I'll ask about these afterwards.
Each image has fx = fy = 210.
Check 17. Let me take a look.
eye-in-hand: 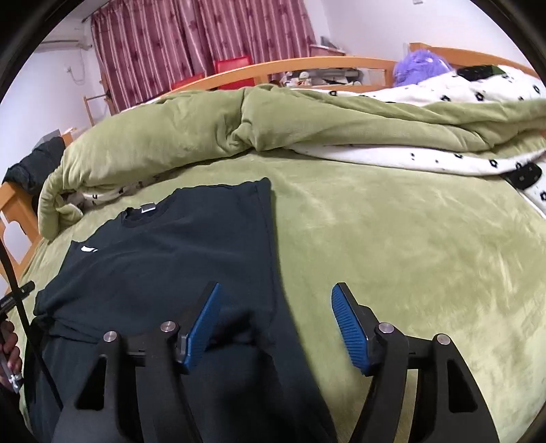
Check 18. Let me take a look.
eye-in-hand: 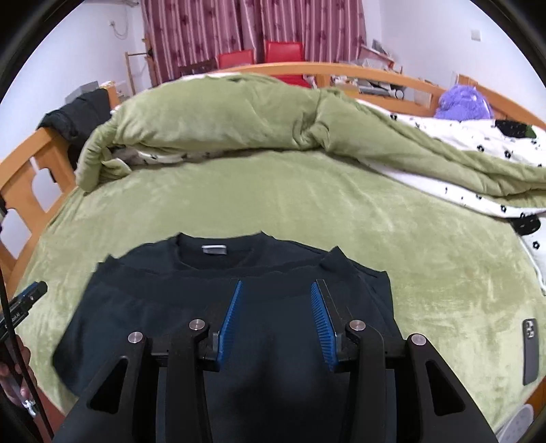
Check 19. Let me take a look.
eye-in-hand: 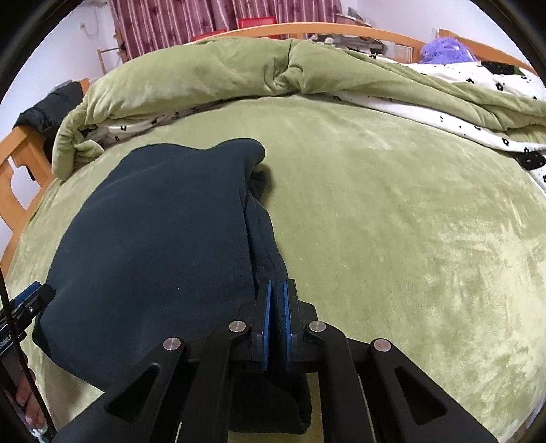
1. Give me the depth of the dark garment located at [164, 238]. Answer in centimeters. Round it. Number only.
13
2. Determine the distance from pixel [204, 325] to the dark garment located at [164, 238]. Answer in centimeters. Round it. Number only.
7
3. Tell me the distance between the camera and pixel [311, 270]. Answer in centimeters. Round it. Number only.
17
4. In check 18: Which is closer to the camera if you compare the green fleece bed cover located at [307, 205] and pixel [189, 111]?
green fleece bed cover located at [307, 205]
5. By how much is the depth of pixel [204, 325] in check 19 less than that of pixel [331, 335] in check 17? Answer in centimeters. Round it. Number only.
6
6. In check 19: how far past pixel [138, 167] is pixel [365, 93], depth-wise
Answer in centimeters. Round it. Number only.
15
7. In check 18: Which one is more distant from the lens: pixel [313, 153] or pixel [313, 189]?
pixel [313, 153]
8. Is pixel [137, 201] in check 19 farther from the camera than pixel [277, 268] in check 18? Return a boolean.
False
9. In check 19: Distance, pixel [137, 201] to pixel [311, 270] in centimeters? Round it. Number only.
16
